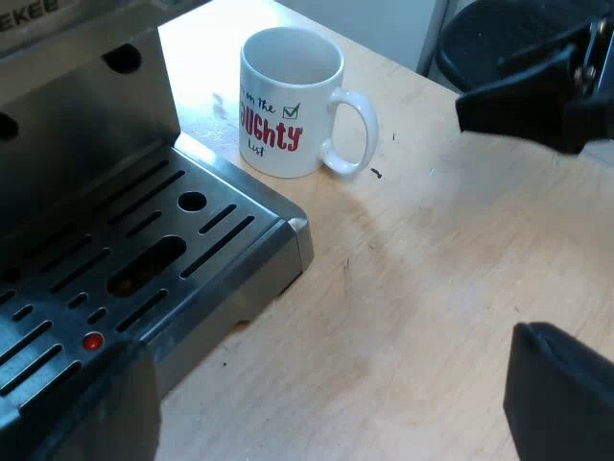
width of the white mug in scene (cm) = 10.2
3D distance between the mug handle @ (342, 167) and the white mug @ (291, 96) (cm) = 8.8
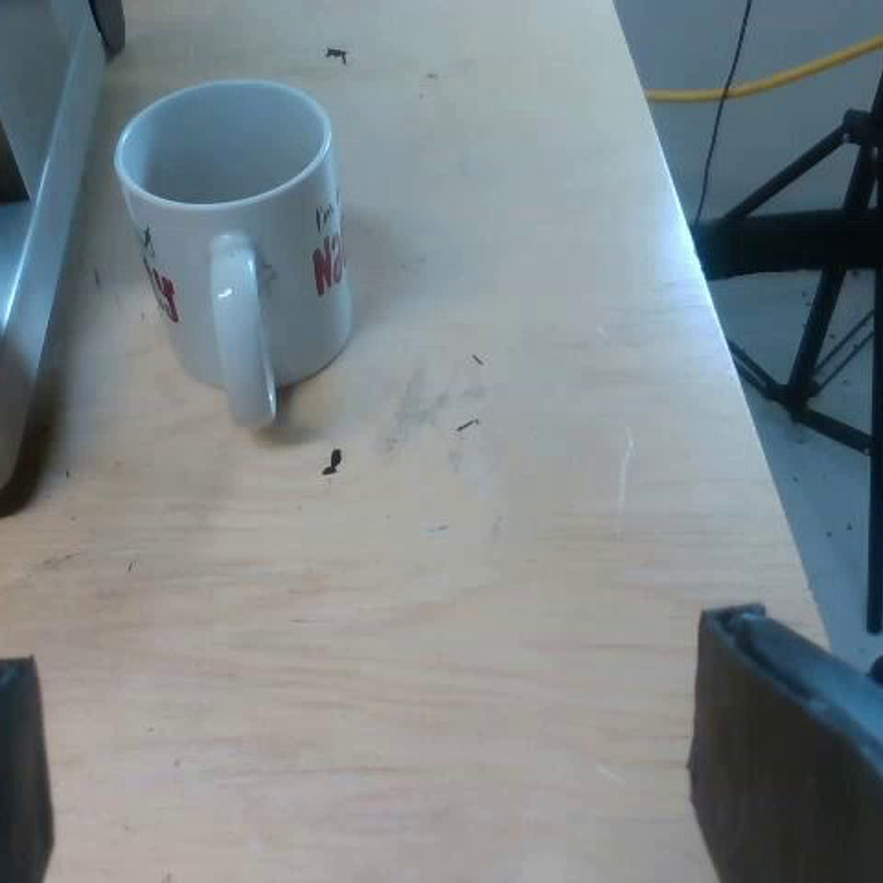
3D distance between the black tripod @ (848, 238) and the white mug @ (227, 164) (cm) = 99.1
